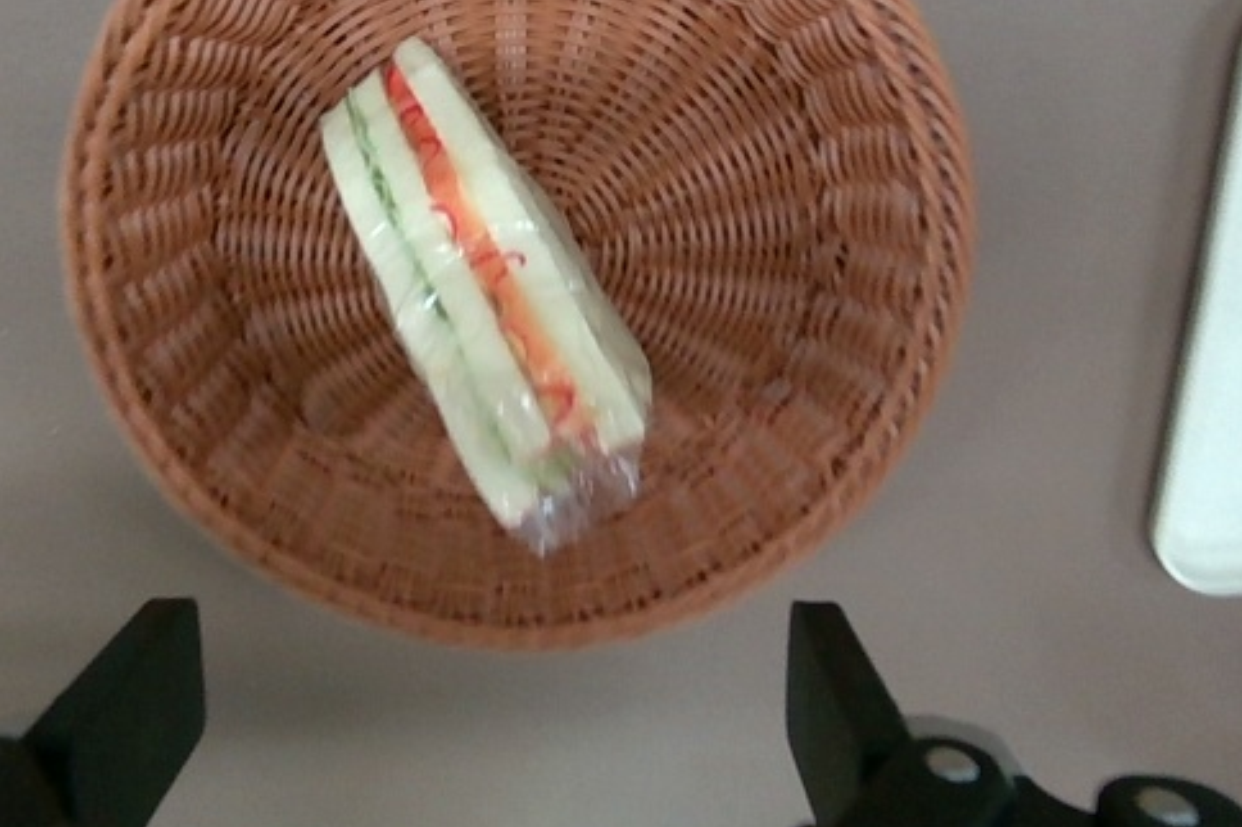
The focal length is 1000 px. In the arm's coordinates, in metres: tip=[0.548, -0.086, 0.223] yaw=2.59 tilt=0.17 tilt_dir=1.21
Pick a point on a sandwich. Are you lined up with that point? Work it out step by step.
Sandwich: at (481, 283)
Going straight down, the gripper lands at: (516, 351)
Error right in the image ~ -0.010 m
Error up in the image ~ 0.015 m
Image right, in the arm's axes = (cos(yaw), sin(yaw)) = (cos(2.59), sin(2.59)) = (-0.852, 0.524)
Image up, in the arm's axes = (-sin(yaw), cos(yaw)) = (-0.524, -0.852)
Move = error right * image right + error up * image up = -0.010 * (-0.852, 0.524) + 0.015 * (-0.524, -0.852) = (0.001, -0.018) m
Goal = tip + move = (0.548, -0.086) + (0.001, -0.018) = (0.549, -0.104) m
Distance to move = sqrt(0.001**2 + (-0.018)**2) = 0.018 m
Lined up (within 0.02 m)? 0.018 < 0.02, so yes
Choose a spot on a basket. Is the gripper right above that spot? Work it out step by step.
Basket: at (776, 104)
Going straight down, the gripper lands at: (516, 351)
Error right in the image ~ 0.090 m
Error up in the image ~ 0.053 m
Image right, in the arm's axes = (cos(yaw), sin(yaw)) = (cos(2.59), sin(2.59)) = (-0.852, 0.524)
Image up, in the arm's axes = (-sin(yaw), cos(yaw)) = (-0.524, -0.852)
Move = error right * image right + error up * image up = 0.090 * (-0.852, 0.524) + 0.053 * (-0.524, -0.852) = (-0.104, 0.002) m
Goal = tip + move = (0.548, -0.086) + (-0.104, 0.002) = (0.444, -0.084) m
Distance to move = sqrt((-0.104)**2 + 0.002**2) = 0.104 m
Lined up (within 0.02 m)? 0.104 >= 0.02, so no
